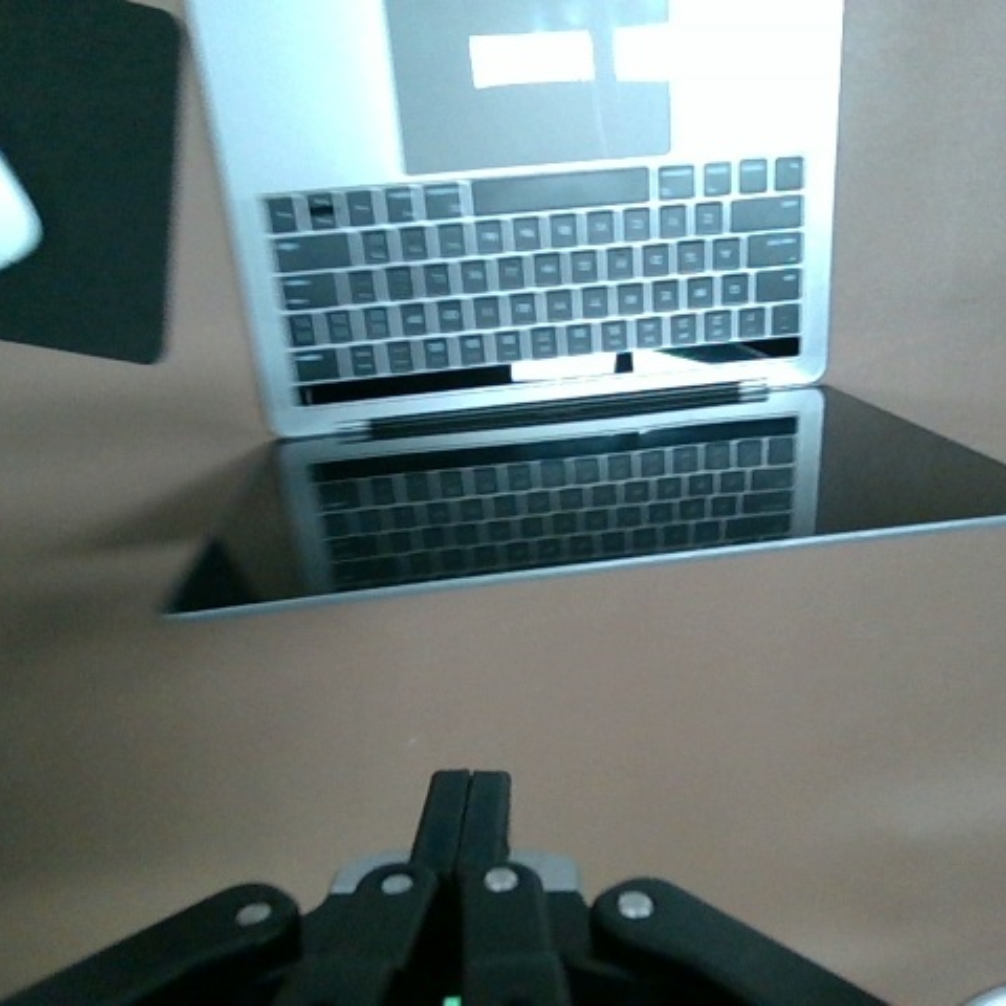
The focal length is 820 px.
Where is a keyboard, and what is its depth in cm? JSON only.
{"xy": [401, 281], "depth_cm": 40.7}
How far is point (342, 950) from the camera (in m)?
0.097
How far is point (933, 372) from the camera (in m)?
0.462
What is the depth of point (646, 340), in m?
0.432
